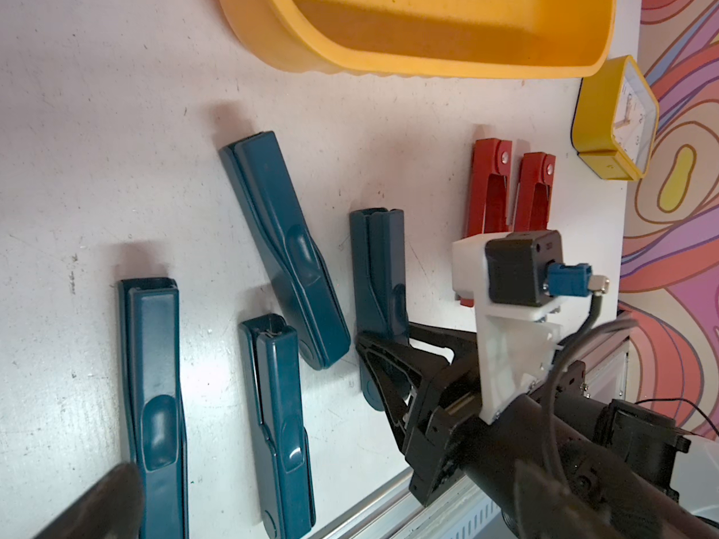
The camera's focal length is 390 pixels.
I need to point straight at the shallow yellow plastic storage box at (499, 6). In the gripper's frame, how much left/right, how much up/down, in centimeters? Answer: Shift 15.7 centimeters to the right and 12.8 centimeters up.
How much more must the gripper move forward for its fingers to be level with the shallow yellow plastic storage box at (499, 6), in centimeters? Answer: 34.0 centimeters in the pointing direction.
